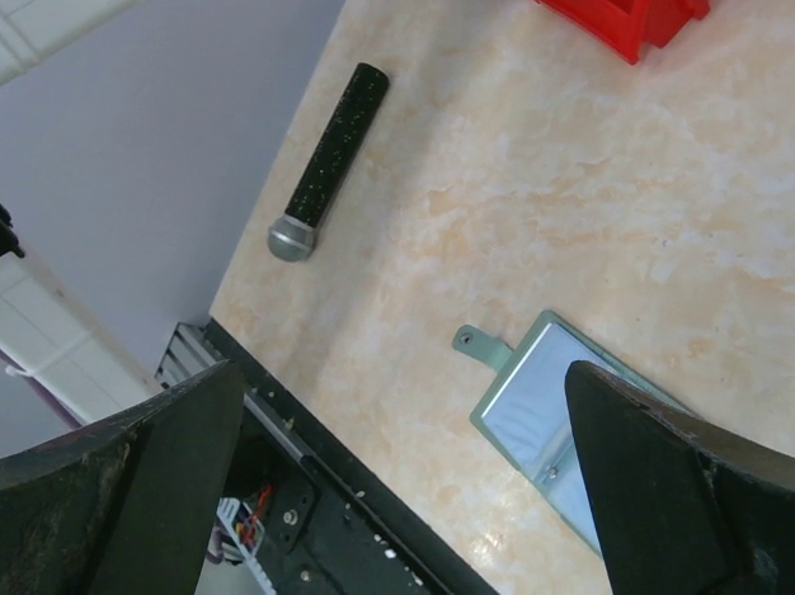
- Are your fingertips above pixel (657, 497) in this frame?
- Yes.
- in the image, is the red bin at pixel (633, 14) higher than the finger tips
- Yes.
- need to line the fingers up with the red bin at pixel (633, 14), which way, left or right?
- Right, judging by the image.
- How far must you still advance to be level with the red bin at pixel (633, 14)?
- About 0.299 m along the axis.
